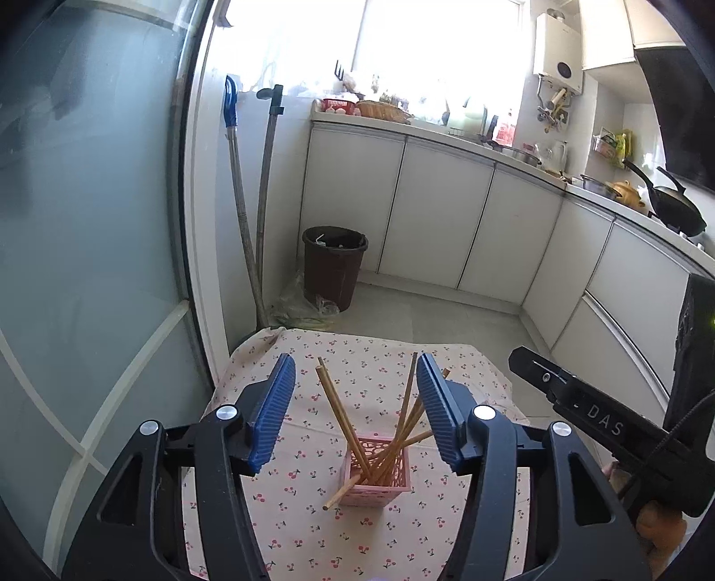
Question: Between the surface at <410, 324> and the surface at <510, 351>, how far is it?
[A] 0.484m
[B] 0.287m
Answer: [A] 0.484m

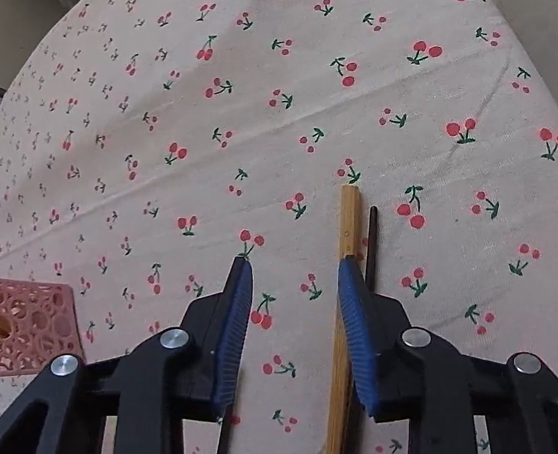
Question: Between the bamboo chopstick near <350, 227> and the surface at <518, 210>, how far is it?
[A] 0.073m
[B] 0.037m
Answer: [A] 0.073m

